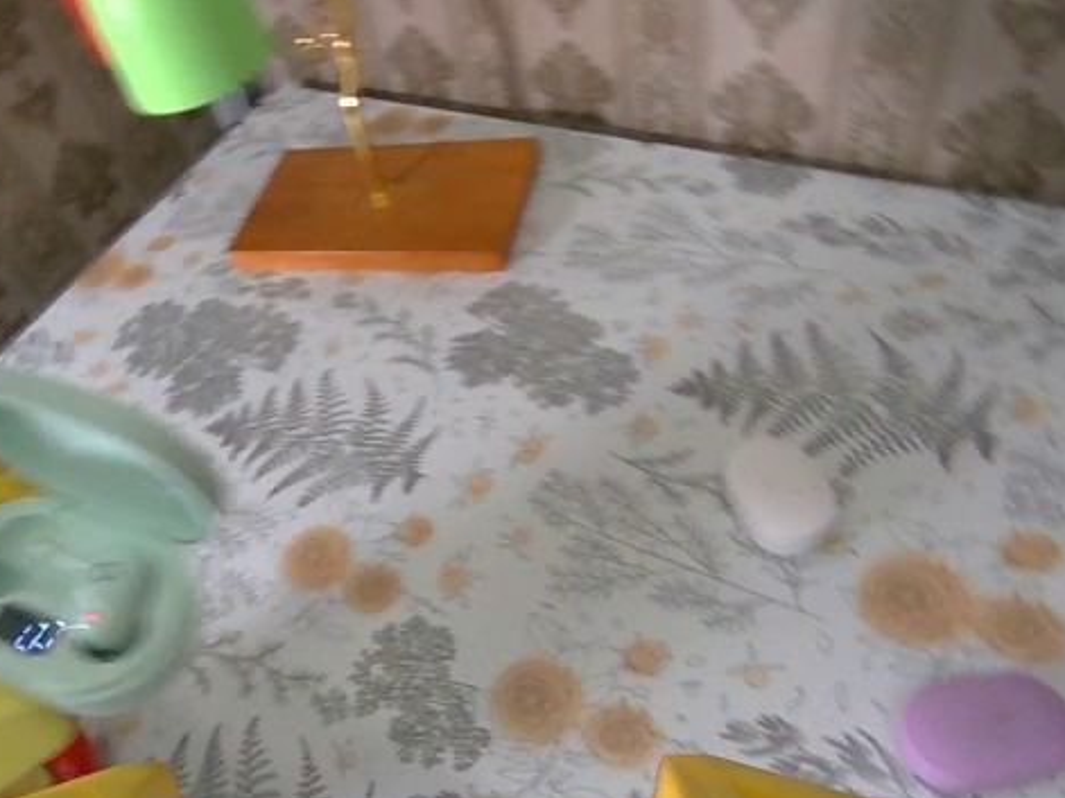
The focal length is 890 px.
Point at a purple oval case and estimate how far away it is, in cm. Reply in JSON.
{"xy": [996, 729], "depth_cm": 32.7}
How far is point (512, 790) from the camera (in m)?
0.388
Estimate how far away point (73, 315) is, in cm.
68.8
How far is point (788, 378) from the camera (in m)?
0.475
